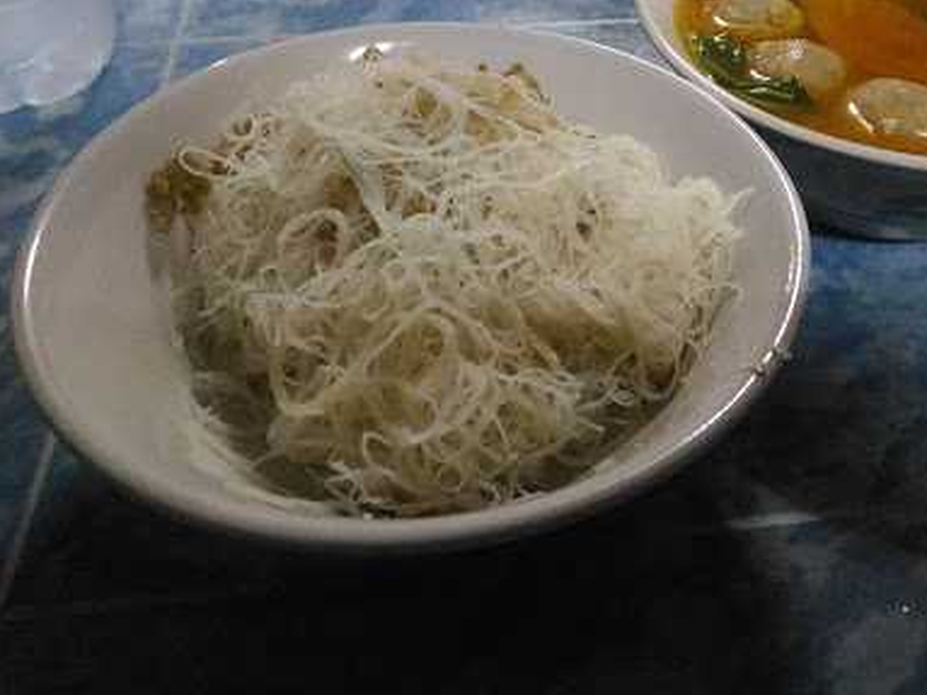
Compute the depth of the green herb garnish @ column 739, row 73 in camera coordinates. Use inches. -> 17.5
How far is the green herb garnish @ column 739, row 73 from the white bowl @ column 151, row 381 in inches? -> 7.5
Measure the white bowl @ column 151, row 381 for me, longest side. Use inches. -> 7.0
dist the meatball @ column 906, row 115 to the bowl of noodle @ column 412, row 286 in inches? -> 6.2
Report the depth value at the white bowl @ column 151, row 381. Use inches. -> 13.6
